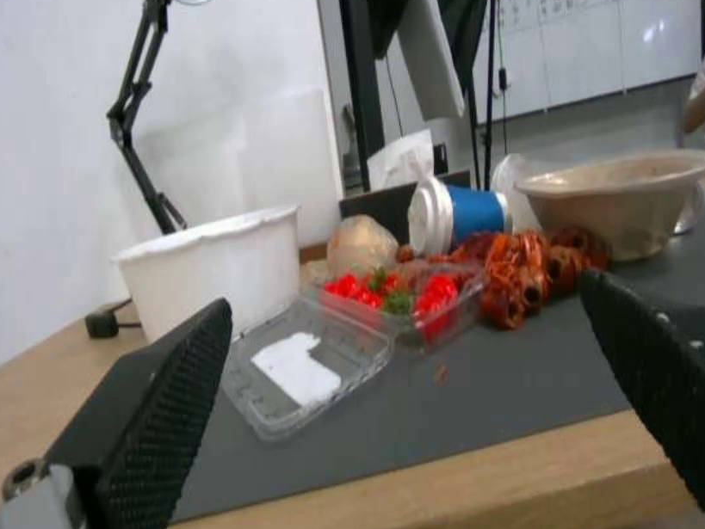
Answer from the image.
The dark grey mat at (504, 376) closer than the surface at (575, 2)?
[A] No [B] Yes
B
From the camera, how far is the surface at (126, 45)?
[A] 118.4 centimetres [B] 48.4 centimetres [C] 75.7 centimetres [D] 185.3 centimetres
C
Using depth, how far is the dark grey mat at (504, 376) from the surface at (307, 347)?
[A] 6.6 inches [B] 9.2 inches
A
